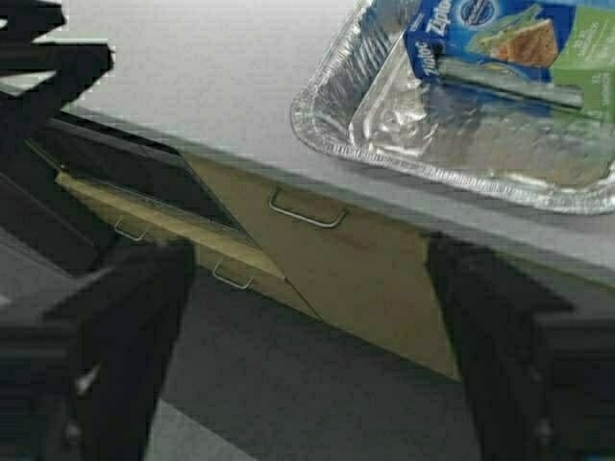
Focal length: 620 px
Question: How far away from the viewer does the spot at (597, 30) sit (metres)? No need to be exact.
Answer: 0.49 metres.

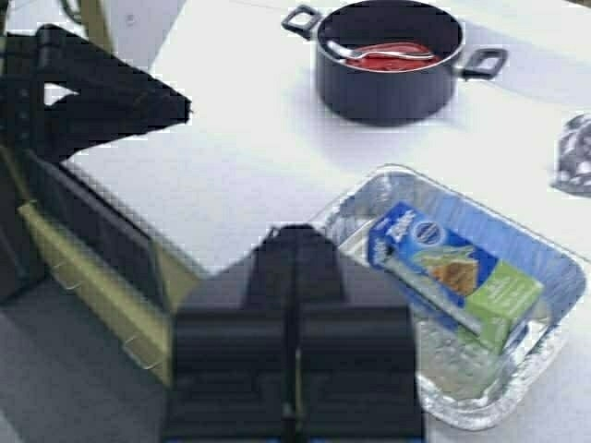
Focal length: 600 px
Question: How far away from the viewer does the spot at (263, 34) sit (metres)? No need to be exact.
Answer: 1.09 metres.

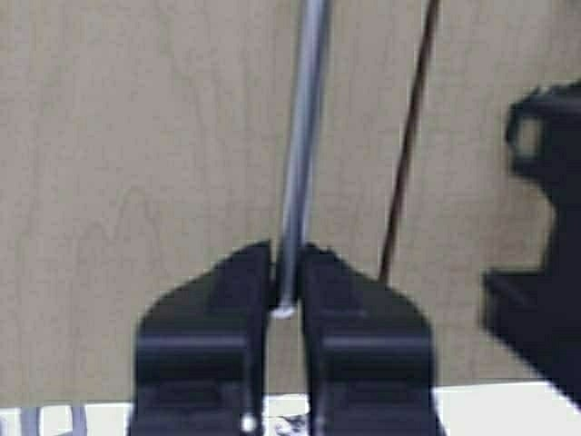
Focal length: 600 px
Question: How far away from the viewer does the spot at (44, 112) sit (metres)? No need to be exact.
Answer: 0.15 metres.

